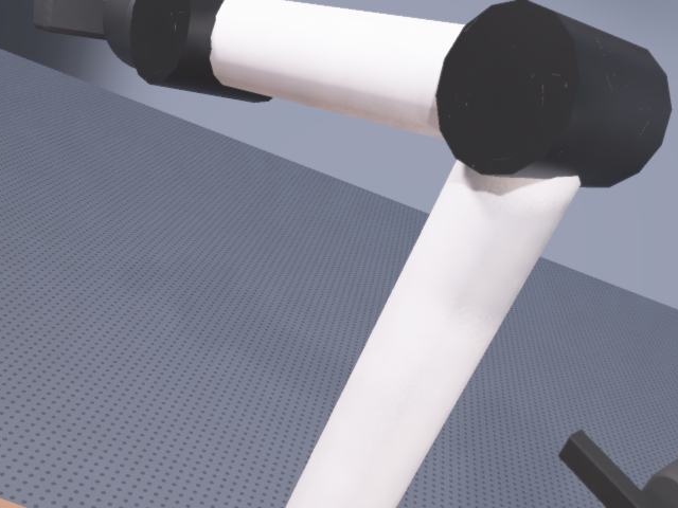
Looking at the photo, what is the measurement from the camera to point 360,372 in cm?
42.2

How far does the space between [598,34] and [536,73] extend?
0.126ft

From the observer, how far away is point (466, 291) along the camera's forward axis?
37.5cm

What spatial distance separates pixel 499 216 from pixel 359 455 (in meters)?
0.15

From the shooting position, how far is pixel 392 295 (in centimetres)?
40.8

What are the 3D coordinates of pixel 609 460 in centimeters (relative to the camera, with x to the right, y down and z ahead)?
(7.9, 6.0, 22.4)

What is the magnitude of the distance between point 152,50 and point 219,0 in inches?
2.19

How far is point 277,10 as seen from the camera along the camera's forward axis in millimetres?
458

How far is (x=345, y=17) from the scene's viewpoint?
425 millimetres

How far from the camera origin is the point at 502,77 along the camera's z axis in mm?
336

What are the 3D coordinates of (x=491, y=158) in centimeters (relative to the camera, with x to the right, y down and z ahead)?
(6.7, -4.2, 34.1)

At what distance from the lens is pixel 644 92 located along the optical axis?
0.35m

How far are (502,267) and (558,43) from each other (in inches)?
4.24

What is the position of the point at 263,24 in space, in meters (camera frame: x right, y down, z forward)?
(-0.044, -0.133, 0.455)

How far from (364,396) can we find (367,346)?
26 millimetres

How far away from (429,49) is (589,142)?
9.5 cm

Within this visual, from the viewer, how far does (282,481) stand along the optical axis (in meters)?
2.04

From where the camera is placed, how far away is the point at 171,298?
2704 mm
